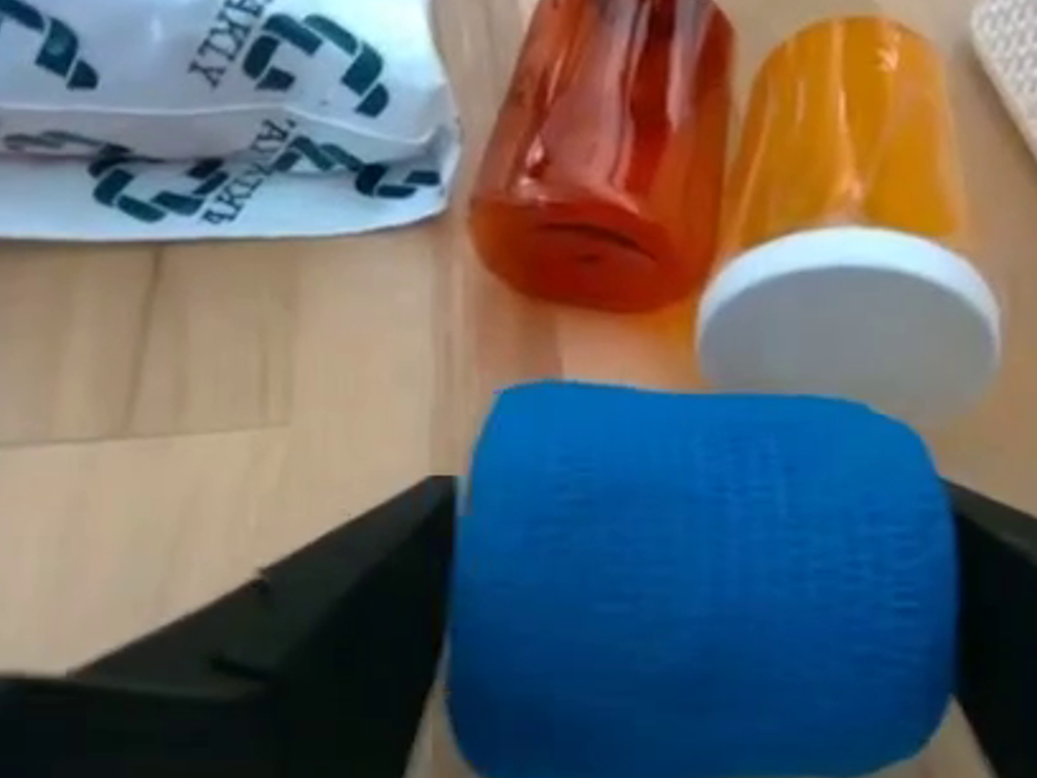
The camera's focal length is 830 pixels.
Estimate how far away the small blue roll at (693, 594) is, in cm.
8.3
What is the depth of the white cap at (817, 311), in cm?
11.7
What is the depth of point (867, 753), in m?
0.083
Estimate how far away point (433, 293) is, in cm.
15.2
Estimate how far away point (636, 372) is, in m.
0.148
